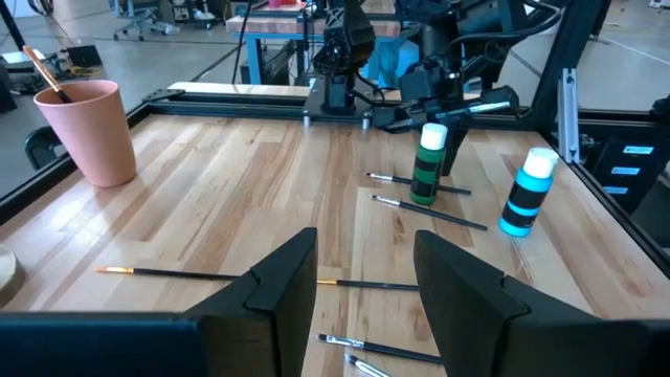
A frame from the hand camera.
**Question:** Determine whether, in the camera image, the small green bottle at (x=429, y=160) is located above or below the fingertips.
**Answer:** Above.

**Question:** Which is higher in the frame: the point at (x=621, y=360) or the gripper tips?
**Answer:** The gripper tips.

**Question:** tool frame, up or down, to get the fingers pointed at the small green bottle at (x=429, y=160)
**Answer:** Down.

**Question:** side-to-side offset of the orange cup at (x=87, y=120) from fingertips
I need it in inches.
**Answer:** Left 11.9 inches.

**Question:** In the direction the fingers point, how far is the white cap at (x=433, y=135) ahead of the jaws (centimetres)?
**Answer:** Roughly 28.2 centimetres.

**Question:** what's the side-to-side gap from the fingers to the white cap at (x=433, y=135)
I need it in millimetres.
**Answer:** Right 97 millimetres.

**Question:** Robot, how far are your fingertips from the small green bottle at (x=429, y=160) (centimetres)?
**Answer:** Roughly 30.4 centimetres.

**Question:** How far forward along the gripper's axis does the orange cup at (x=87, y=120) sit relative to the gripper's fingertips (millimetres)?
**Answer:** Roughly 296 millimetres.

